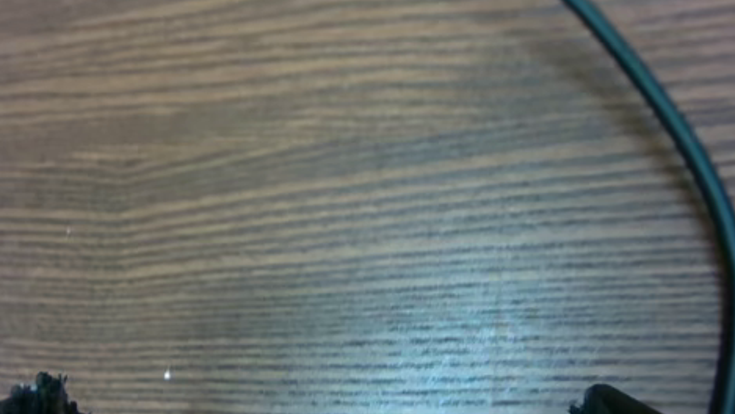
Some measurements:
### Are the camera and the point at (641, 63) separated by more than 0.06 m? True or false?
True

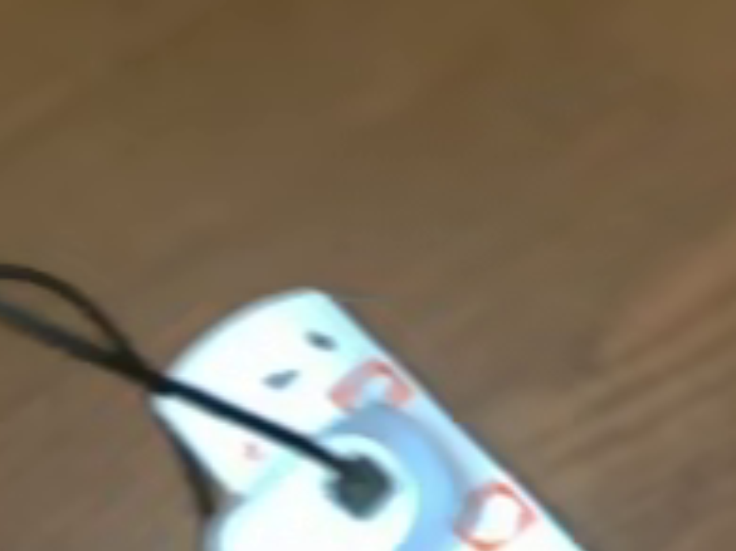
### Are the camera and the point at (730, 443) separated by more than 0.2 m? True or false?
True

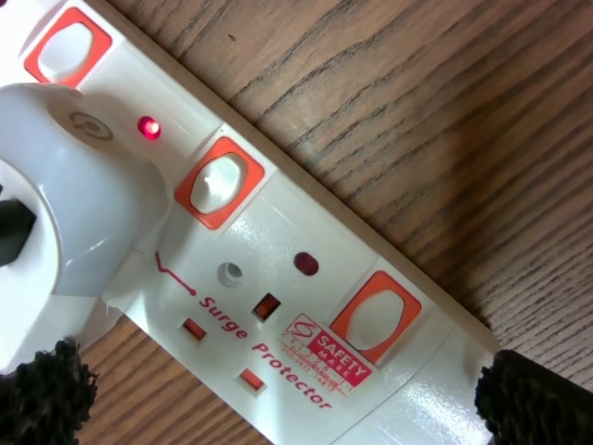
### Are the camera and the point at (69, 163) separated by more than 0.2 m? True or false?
False

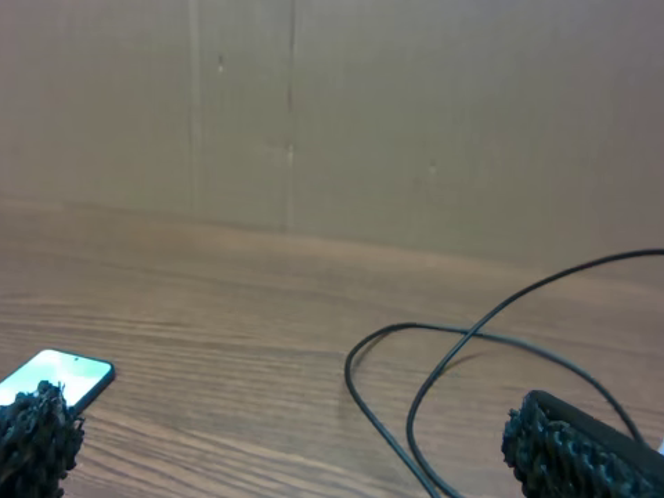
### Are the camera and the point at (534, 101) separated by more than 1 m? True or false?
False

